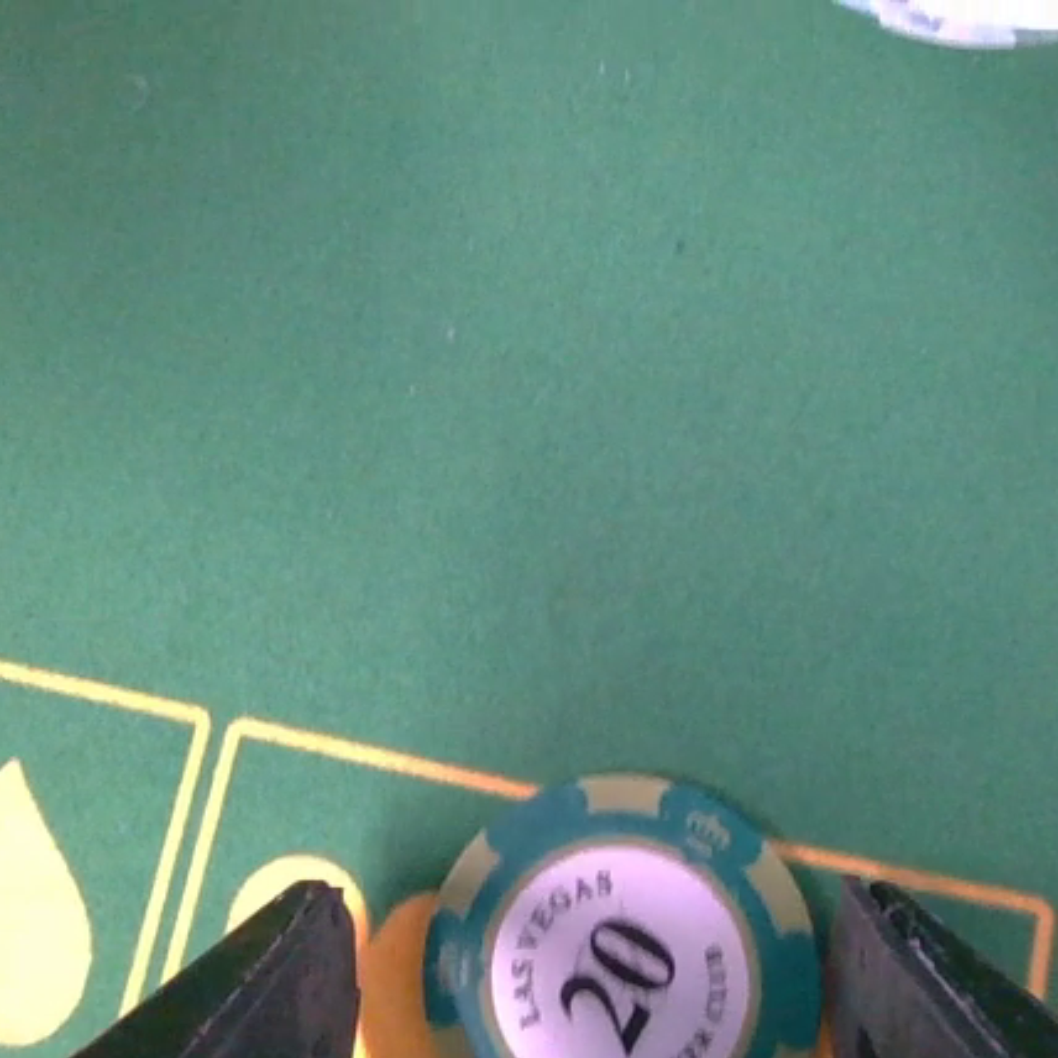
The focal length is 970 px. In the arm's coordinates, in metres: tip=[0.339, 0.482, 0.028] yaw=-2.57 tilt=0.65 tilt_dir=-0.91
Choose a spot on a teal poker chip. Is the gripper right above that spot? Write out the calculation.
Teal poker chip: at (624, 957)
Going straight down, the gripper lands at: (594, 941)
Gap right in the image ≈ 0.003 m
Gap up in the image ≈ -0.002 m
Image right, in the arm's axes = (cos(yaw), sin(yaw)) = (cos(-2.57), sin(-2.57)) = (-0.841, -0.541)
Image up, in the arm's axes = (-sin(yaw), cos(yaw)) = (0.541, -0.841)
Move = gap right * image right + gap up * image up = 0.003 * (-0.841, -0.541) + (-0.002) * (0.541, -0.841) = (-0.004, 0.000) m
Target = tip + move = (0.339, 0.482) + (-0.004, 0.000) = (0.335, 0.482) m
Distance to move = sqrt((-0.004)^2 + 0.000^2) = 0.004 m
Lined up (within 0.02 m)? 0.004 < 0.02, so yes
